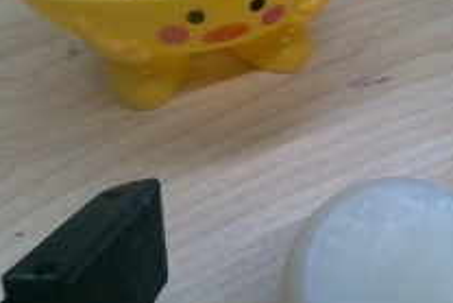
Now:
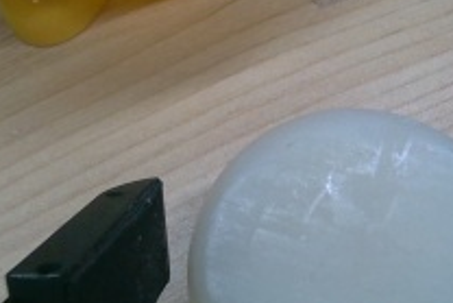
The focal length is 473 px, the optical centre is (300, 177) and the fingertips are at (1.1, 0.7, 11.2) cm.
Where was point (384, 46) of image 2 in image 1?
[408, 123]
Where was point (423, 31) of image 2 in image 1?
[438, 112]
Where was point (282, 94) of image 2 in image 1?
[330, 158]
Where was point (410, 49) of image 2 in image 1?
[429, 126]
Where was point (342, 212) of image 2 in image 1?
[398, 249]
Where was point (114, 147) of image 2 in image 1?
[201, 194]
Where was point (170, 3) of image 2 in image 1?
[239, 79]
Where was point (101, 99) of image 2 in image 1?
[188, 155]
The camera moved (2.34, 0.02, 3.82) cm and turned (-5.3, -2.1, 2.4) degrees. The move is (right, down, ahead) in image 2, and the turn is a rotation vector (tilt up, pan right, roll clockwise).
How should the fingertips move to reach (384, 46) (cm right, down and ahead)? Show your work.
Match in image 1: (408, 123)
Lens distortion: small
Corrected for the turn = (408, 123) rotated by (5.3, 2.1, -2.4) degrees = (425, 72)
Shift in x = 425 − 384 = 41 px
Pixels from centre = 425 − 300 = 125 px
Depth = (focal length × move right − pixels from centre × move ahead) / shift = (473 × 2.34 − 125 × 3.82) / 41 = (1106.82 − 477.5) / 41 = 629.32 / 41 = 15.3 cm
Right of the camera = (x − centre x) × depth / focal length = (384 − 300) × 15.3 / 473 = 2.7 cm
Down from the camera = (y − centre y) × depth / focal length = (46 − 177) × 15.3 / 473 = -4.2 cm
Offset = (right, down, depth) − fingertips = (2.7, -4.2, 15.3) − (1.1, 0.7, 11.2) = (1.6, -4.9, 4.1) cm
Between the fingers? no
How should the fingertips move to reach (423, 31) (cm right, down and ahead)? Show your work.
Match in image 1: (438, 112)
Lens distortion: small
Corrected for the turn = (438, 112) rotated by (5.3, 2.1, -2.4) degrees = (456, 59)
Shift in x = 456 − 423 = 33 px
Pixels from centre = 456 − 300 = 156 px
Depth = (focal length × move right − pixels from centre × move ahead) / shift = (473 × 2.34 − 156 × 3.82) / 33 = (1106.82 − 595.92) / 33 = 510.9 / 33 = 15.5 cm
Right of the camera = (x − centre x) × depth / focal length = (423 − 300) × 15.5 / 473 = 4.0 cm
Down from the camera = (y − centre y) × depth / focal length = (31 − 177) × 15.5 / 473 = -4.8 cm
Offset = (right, down, depth) − fingertips = (4.0, -4.8, 15.5) − (1.1, 0.7, 11.2) = (2.9, -5.5, 4.3) cm
Between the fingers? no
